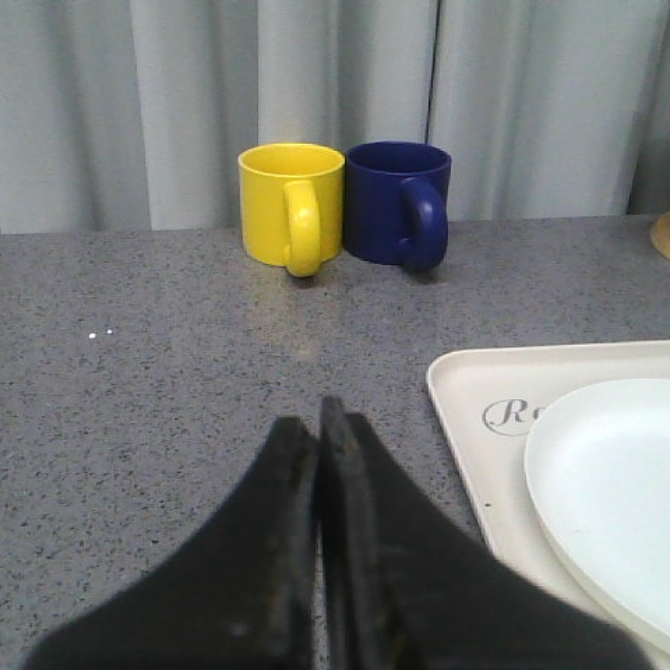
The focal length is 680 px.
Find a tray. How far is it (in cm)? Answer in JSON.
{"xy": [490, 394], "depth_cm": 42.2}
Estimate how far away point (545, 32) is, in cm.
59.4
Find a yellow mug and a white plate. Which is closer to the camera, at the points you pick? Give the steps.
Yellow mug: at (292, 182), depth ~ 53.1 cm
White plate: at (642, 468), depth ~ 36.4 cm
Depths: 36.4 < 53.1
Answer: white plate
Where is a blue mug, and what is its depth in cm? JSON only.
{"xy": [397, 180], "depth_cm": 53.7}
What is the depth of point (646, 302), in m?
0.524
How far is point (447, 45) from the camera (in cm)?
57.8
